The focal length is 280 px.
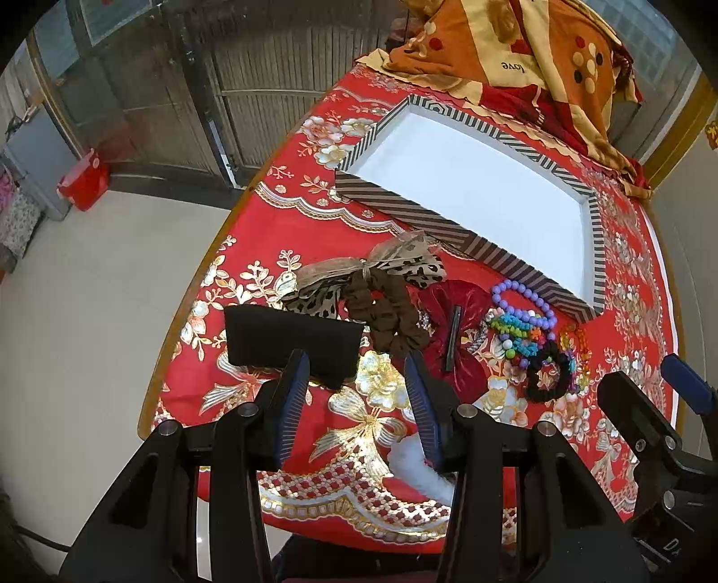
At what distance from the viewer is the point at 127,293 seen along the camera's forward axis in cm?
107.9

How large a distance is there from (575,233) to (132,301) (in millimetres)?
1640

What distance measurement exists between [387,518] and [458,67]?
28.14 inches

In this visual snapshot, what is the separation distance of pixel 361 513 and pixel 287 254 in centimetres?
24.5

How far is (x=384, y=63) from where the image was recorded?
43.0 cm

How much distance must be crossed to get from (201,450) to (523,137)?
0.585m

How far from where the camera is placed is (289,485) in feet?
0.596

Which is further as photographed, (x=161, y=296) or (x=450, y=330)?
(x=161, y=296)

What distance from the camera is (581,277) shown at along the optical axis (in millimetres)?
268

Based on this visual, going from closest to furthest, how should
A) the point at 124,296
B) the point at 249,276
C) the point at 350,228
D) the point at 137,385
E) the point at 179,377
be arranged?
the point at 179,377, the point at 249,276, the point at 350,228, the point at 137,385, the point at 124,296

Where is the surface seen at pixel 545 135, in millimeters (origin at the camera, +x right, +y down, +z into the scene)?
(387, -322, 394)

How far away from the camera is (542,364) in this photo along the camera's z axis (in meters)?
0.228

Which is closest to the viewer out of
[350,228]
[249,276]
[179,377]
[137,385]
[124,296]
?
[179,377]

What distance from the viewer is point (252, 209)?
26.6 centimetres

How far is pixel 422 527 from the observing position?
6.57 inches

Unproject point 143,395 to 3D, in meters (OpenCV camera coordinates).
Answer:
(-0.943, 0.454, 0.901)

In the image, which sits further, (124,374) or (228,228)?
(124,374)

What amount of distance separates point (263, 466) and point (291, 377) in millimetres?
37

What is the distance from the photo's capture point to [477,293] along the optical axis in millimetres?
225

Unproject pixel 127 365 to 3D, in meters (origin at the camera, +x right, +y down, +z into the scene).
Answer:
(-1.076, 0.342, 0.945)

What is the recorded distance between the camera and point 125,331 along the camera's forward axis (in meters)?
1.006

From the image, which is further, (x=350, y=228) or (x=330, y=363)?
(x=350, y=228)

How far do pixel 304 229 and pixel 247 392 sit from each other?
0.165 m
